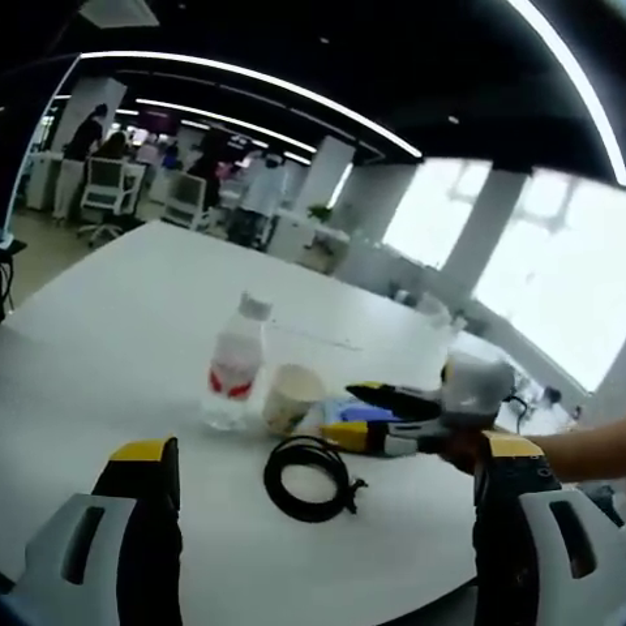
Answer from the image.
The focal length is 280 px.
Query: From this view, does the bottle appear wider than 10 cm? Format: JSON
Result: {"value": false}
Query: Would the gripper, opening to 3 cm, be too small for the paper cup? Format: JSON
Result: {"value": true}
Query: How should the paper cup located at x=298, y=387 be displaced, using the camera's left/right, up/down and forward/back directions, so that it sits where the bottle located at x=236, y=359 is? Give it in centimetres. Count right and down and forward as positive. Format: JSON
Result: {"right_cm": -5.7, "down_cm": -4.3, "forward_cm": -6.3}
